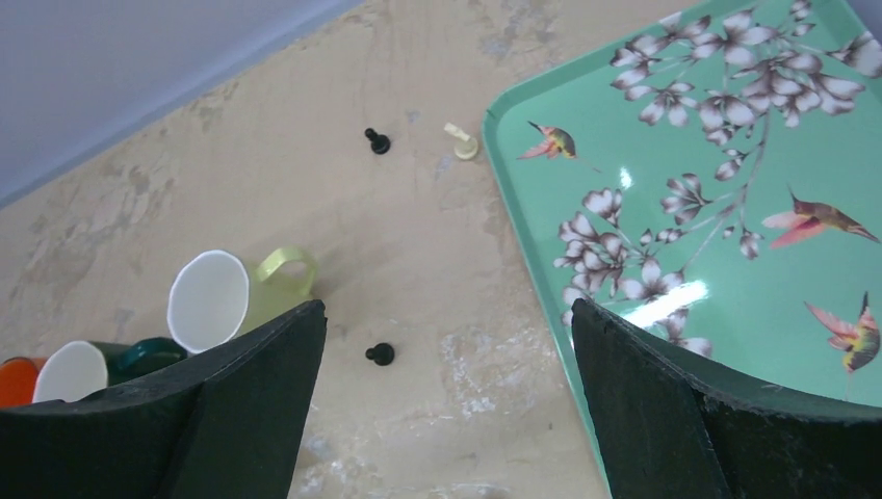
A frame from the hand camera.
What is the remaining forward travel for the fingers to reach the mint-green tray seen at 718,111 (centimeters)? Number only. 26.5
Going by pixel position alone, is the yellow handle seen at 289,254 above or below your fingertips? above
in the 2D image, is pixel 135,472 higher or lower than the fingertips lower
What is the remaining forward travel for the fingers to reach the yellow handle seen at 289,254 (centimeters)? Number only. 16.8
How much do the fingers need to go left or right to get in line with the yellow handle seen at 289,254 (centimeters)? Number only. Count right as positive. -12.6
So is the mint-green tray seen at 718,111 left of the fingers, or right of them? right
